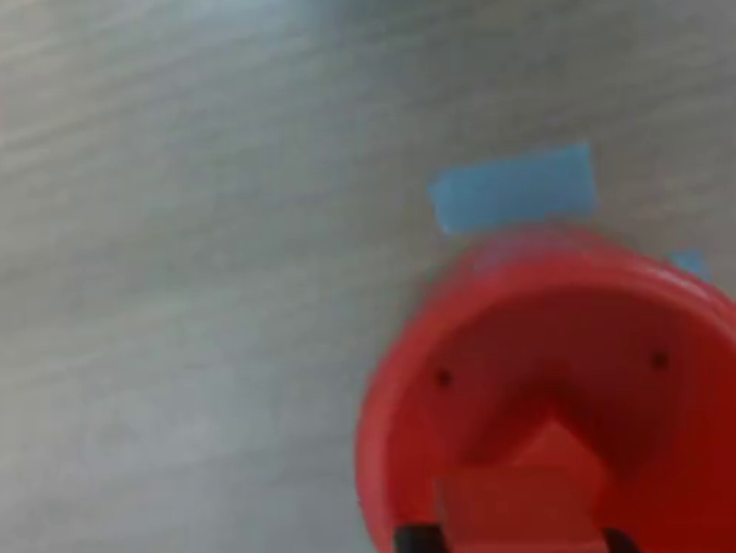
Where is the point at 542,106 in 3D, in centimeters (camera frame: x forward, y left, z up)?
(25.1, -4.8, 4.7)

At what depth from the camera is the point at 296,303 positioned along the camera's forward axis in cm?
27.2

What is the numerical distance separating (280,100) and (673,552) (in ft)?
0.513

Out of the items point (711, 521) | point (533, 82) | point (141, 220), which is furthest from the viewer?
point (141, 220)

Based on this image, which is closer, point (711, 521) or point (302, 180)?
point (711, 521)

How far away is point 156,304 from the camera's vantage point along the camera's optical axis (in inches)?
10.91

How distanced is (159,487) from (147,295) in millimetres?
64

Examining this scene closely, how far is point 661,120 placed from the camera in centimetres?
24.9

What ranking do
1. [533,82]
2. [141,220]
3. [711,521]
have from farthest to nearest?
1. [141,220]
2. [533,82]
3. [711,521]

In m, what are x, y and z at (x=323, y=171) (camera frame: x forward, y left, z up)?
(0.262, 0.013, 0.031)

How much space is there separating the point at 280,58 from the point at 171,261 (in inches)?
2.74

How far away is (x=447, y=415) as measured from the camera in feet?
0.887

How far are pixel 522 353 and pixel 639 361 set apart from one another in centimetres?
3.2

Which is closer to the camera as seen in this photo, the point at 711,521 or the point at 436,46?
the point at 711,521

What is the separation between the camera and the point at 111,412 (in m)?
0.287

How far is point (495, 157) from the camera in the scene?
25.6cm

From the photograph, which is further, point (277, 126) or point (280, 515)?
point (280, 515)

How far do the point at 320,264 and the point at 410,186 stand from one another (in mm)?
36

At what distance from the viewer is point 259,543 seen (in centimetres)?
29.2

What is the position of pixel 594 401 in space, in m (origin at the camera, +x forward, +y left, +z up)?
(0.264, -0.065, -0.036)

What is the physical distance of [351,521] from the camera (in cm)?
28.7

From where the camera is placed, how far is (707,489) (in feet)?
0.745

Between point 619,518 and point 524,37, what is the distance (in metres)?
0.131
